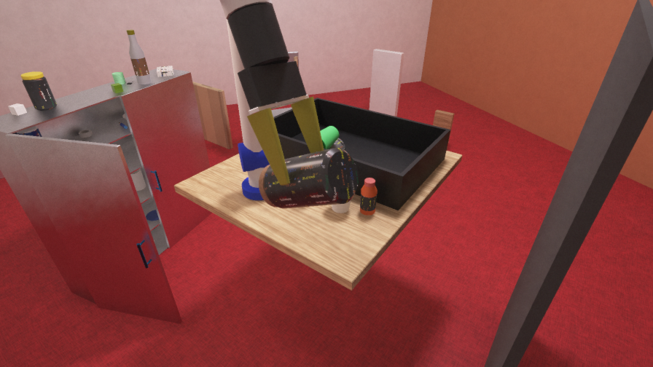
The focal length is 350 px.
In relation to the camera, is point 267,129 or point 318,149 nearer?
point 267,129

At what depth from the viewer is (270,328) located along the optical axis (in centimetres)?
153.4

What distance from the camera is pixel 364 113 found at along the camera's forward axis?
1.423 m

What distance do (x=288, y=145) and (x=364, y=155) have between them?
30.9 cm

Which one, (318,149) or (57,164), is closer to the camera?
(318,149)

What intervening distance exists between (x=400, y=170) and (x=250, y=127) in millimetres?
557

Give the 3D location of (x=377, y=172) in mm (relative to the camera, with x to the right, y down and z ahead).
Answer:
(151, -31, 1022)

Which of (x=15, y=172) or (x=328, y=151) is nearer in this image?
(x=328, y=151)

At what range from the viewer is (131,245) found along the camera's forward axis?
1.324 meters

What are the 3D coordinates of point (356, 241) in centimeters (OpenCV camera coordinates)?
(7.9, 15.4, 92.6)

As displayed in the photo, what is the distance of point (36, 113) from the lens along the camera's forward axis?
131.0 cm

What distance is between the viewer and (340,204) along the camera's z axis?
3.309 ft

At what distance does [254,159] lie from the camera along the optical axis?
1.016m

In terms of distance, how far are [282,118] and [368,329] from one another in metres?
0.981

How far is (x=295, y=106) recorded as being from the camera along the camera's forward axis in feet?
1.798

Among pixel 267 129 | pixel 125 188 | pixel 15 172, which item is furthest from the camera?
pixel 15 172

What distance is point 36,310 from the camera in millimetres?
1610

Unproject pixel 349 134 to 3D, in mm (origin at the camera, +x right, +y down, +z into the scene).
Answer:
(99, -212, 1496)

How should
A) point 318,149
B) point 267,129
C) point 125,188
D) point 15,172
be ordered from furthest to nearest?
point 15,172, point 125,188, point 318,149, point 267,129

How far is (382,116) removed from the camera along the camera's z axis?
1377mm

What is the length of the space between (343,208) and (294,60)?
1657mm

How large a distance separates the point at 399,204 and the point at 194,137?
1.359 meters

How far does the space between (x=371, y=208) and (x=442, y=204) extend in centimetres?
146.2
